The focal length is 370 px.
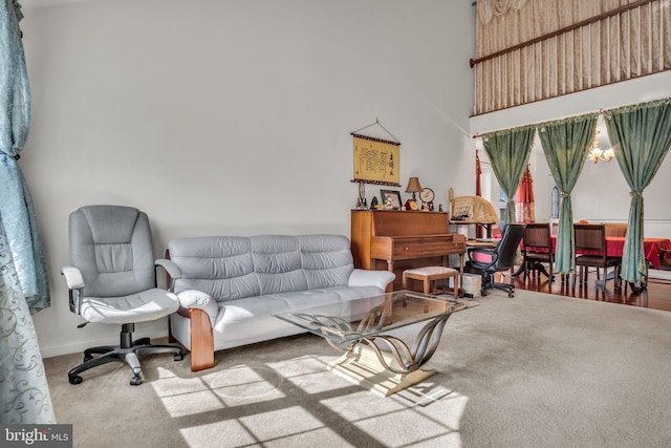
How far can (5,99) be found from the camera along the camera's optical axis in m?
2.49

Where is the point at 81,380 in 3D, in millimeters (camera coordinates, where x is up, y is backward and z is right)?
(-1006, -2393, -1637)

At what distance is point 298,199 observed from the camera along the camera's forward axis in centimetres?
420

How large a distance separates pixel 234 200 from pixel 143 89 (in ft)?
4.11

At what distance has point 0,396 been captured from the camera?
78 cm

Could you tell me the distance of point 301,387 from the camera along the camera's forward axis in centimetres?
230

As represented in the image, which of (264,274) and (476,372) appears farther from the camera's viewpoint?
(264,274)

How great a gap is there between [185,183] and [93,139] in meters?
0.78

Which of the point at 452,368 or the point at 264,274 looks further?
the point at 264,274

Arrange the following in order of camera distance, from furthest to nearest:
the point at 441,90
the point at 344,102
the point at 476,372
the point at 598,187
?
the point at 598,187 → the point at 441,90 → the point at 344,102 → the point at 476,372

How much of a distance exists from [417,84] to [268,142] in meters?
2.72

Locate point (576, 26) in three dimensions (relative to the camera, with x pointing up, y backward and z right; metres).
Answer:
(2.79, -5.27, 3.41)

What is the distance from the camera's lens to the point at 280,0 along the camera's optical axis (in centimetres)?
404

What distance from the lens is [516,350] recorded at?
297 centimetres

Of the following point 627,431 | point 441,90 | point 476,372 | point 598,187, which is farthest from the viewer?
point 598,187

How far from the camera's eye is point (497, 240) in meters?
5.66

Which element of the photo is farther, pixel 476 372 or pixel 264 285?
pixel 264 285

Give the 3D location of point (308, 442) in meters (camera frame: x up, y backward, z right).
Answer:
(-1.02, -1.73, -0.12)

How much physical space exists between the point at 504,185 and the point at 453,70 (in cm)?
210

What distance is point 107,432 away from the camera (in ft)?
5.94

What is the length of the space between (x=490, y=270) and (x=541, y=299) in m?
0.71

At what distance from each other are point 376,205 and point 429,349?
2.52m

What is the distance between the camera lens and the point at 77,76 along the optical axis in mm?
2980
